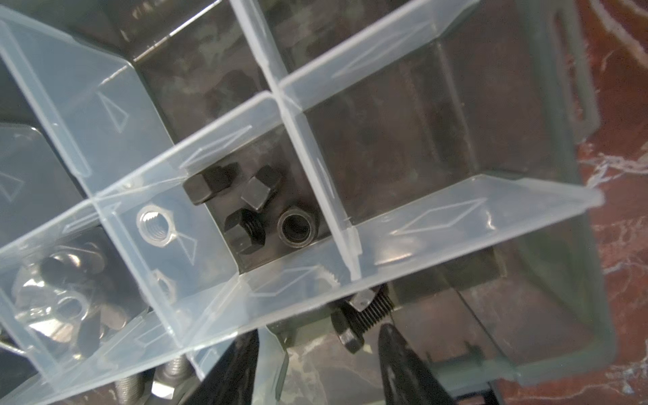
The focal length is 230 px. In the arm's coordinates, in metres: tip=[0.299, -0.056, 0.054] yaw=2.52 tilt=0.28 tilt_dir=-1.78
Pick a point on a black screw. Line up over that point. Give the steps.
Black screw: at (361, 317)
Spot straight below the gripper: (326, 275)
Offset right in the picture ≈ 0.021 m
Offset up in the picture ≈ -0.014 m
Picture right, in the arm's axes = (cos(yaw), sin(yaw)) = (cos(2.52), sin(2.52)) = (-0.813, 0.582)
Picture up, in the arm's axes = (-sin(yaw), cos(yaw)) = (-0.582, -0.813)
Move = offset right × picture right + offset up × picture up = 0.021 × (-0.813, 0.582) + (-0.014) × (-0.582, -0.813) = (-0.009, 0.024) m
Goal = tip + move = (0.299, -0.056) + (-0.009, 0.024) = (0.290, -0.032) m
Distance to move = √((-0.009)² + 0.024²) = 0.026 m
Lined up before moving (within 0.02 m)? 0.026 ≥ 0.02, so no
